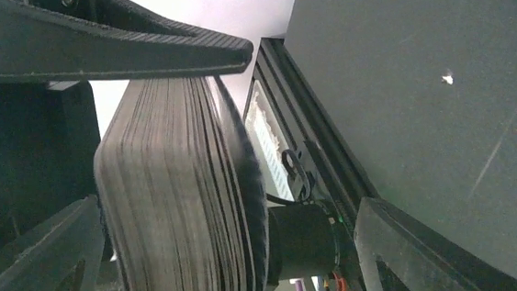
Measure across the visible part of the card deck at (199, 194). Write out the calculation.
Real span ≈ 2.6 cm
Opposite edges: (100, 197), (264, 193)
Apparent span = sqrt((264 - 100)^2 + (197 - 193)^2) = 164 px
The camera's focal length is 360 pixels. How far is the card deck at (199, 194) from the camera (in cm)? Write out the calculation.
Distance = focal length * real span / apparent span = 360 * 2.6 / 164 = 5.7 cm
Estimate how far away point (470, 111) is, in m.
0.204
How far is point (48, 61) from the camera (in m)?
0.084
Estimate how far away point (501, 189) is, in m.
0.186
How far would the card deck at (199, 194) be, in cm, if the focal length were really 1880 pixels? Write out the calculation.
Distance = focal length * real span / apparent span = 1880 * 2.6 / 164 = 29.8 cm
